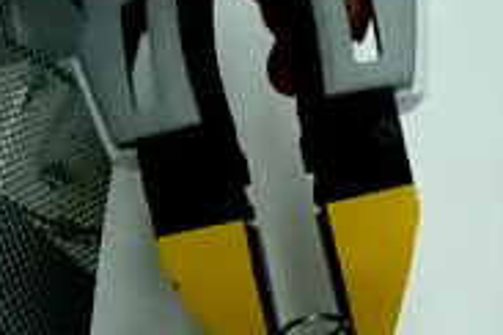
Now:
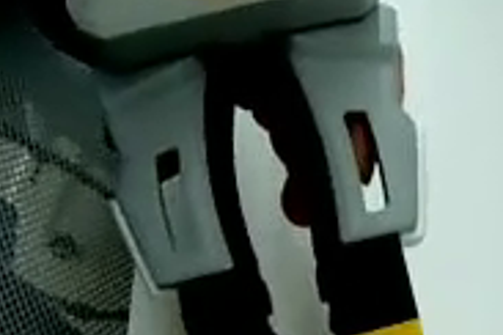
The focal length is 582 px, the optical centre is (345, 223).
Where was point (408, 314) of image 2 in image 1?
[400, 179]
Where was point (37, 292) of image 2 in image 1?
[10, 199]
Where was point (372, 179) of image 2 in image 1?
[365, 35]
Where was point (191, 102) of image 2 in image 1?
out of view
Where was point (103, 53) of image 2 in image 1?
out of view
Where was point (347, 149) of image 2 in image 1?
out of view
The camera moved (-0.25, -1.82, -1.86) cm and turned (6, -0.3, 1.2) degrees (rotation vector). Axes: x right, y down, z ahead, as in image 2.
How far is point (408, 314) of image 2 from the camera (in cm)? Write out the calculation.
Match in image 1: (400, 179)
Lens distortion: small
Corrected for the turn = (400, 179) rotated by (-6, 0.3, -1.2) degrees = (403, 239)
Parallax in y = 239 − 314 = -75 px
Pixels from centre = 239 − 223 = 16 px
Depth = (focal length × move down − pixels from centre × move ahead) ÷ parallax = (582 × (-1.82) − 16 × (-1.86)) ÷ (-75) = (-1059.24 − (-29.76)) ÷ (-75) = -1029.48 ÷ (-75) = 13.7 cm
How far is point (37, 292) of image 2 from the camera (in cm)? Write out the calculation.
Match in image 1: (10, 199)
Lens distortion: too large to triangulate
Estimated depth ≈ 24.8 cm
